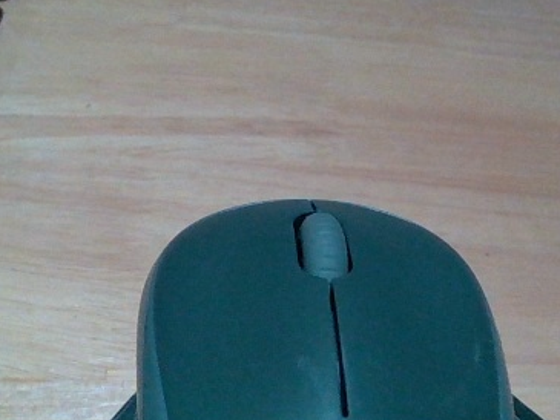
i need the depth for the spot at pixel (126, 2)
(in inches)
The depth of the spot at pixel (126, 2) is 10.0 inches.
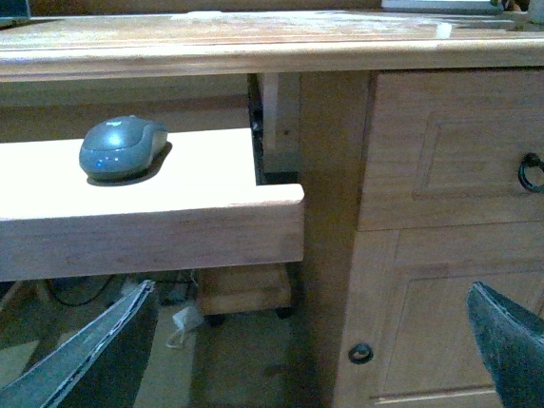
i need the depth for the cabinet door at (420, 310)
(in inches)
The depth of the cabinet door at (420, 310) is 22.7 inches.
